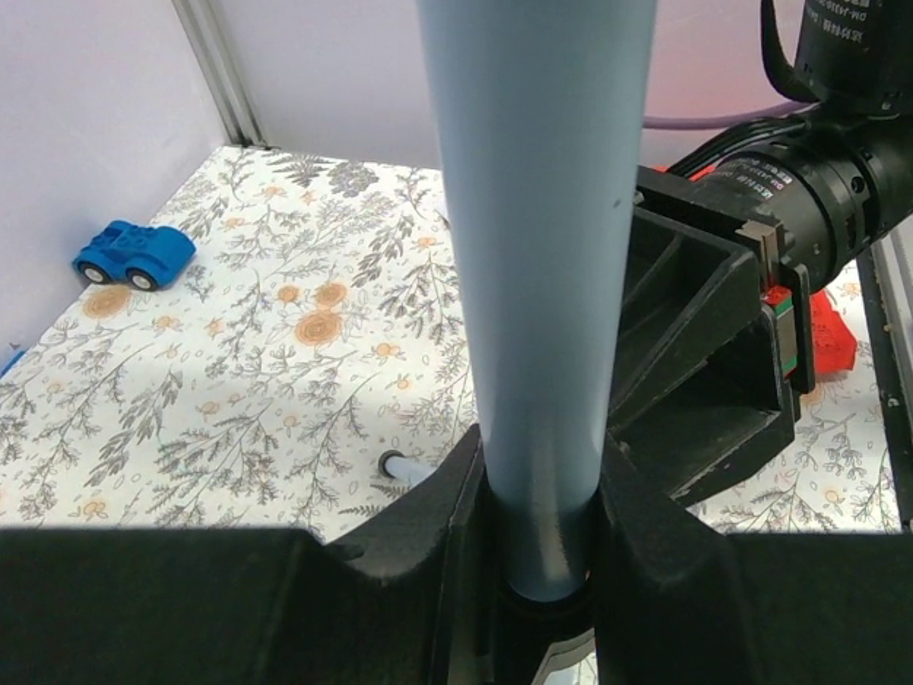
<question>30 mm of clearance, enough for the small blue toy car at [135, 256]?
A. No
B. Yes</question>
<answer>A.</answer>
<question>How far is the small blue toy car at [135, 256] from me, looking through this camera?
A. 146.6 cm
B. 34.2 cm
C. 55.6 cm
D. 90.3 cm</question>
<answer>C.</answer>
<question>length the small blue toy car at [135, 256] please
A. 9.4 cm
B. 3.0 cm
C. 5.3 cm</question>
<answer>A.</answer>
